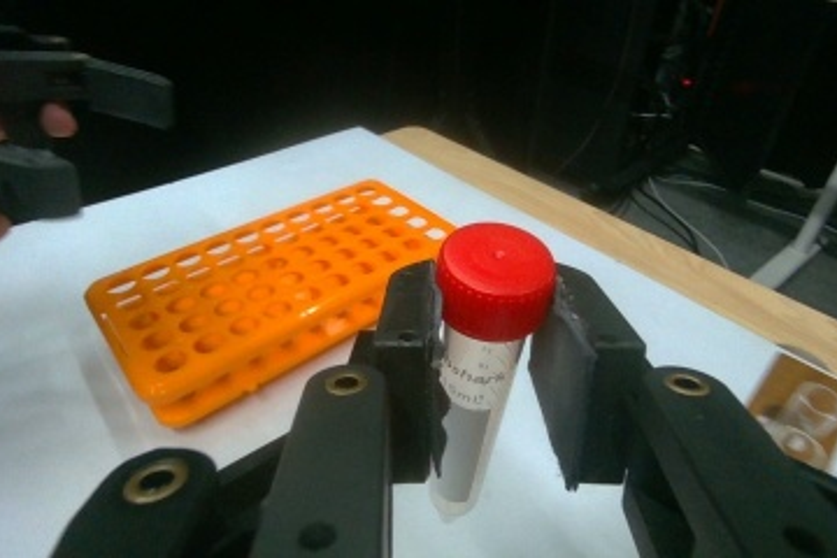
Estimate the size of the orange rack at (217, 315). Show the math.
Actual size ≈ 23.7 cm
Opposite edges: (120, 364), (425, 211)
Apparent size = √((425 − 120)² + (364 − 211)²) = 341 px
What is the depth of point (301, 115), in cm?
129.7
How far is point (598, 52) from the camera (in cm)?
140.2
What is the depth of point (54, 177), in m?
0.173
